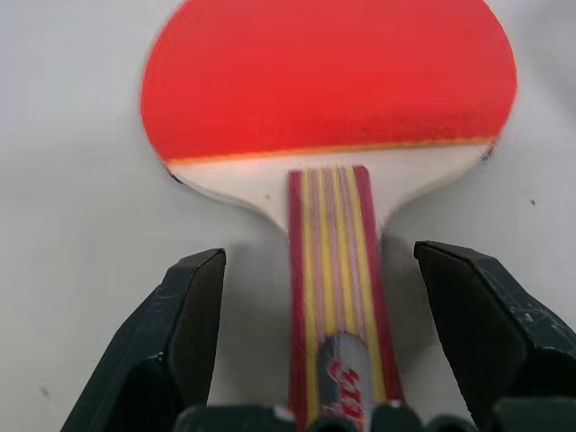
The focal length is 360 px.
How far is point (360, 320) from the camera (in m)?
0.09
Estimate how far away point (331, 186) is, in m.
0.11
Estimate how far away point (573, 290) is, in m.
0.10
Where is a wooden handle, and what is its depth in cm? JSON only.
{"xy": [345, 373], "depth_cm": 8.1}
